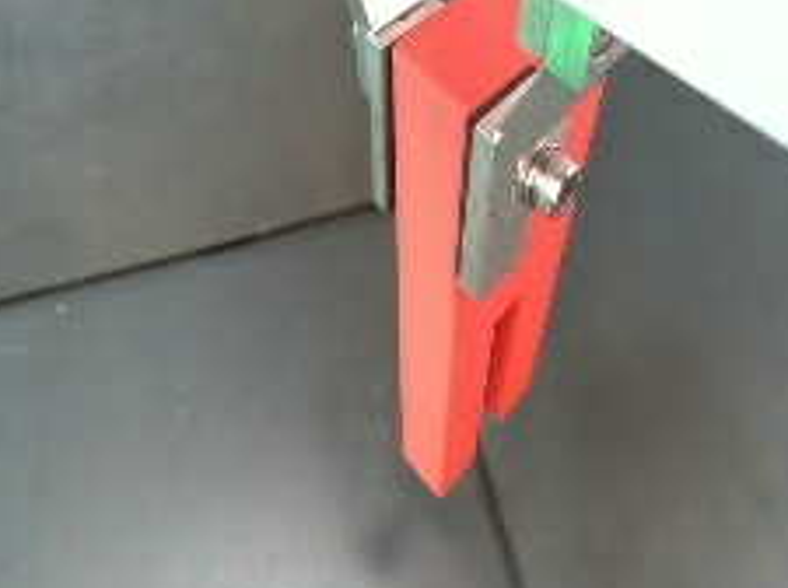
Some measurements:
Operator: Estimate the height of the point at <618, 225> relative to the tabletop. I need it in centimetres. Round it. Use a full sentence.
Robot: Measured up from the tabletop, the point at <618, 225> is at 9 cm.
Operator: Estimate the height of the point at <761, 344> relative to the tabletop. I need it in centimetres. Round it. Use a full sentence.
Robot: Relative to the tabletop, the height of the point at <761, 344> is 12 cm.
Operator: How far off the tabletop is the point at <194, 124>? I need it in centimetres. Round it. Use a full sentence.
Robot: The point at <194, 124> is 6 cm above the tabletop.
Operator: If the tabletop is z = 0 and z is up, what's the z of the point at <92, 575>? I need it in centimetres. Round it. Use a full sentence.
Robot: Relative to the tabletop, the height of the point at <92, 575> is 0 cm.
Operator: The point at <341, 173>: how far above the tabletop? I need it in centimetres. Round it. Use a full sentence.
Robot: The point at <341, 173> is 2 cm above the tabletop.
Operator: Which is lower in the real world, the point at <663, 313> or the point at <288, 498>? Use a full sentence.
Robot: Of the point at <663, 313> and the point at <288, 498>, the point at <288, 498> is lower.
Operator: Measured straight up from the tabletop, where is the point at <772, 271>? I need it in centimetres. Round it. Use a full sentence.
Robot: The point at <772, 271> is 13 cm above the tabletop.
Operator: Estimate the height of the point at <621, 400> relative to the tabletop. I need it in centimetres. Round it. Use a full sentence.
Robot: Relative to the tabletop, the height of the point at <621, 400> is 7 cm.
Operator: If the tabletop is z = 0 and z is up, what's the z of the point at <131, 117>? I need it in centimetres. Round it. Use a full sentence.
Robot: Measured up from the tabletop, the point at <131, 117> is at 6 cm.
